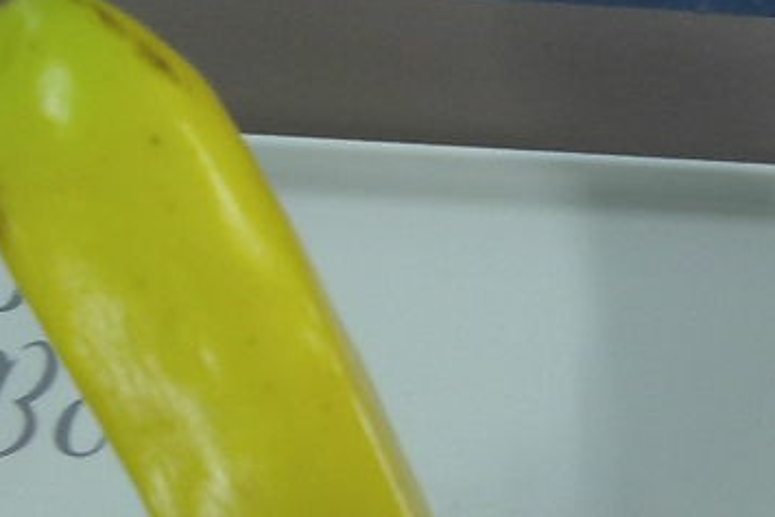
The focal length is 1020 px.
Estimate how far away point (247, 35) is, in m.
0.28
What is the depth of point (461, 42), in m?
0.28
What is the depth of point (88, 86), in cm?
13.8
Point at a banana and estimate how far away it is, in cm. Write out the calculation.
Position in the image: (147, 243)
Endpoints: (107, 434), (337, 318)
Size in pixels = √((337 − 107)² + (434 − 318)²) = 258 px
True size ≈ 3.6 cm
Distance from the camera = focal length × true size ÷ size in pixels = 1020 × 3.6 ÷ 258 = 14.2 cm
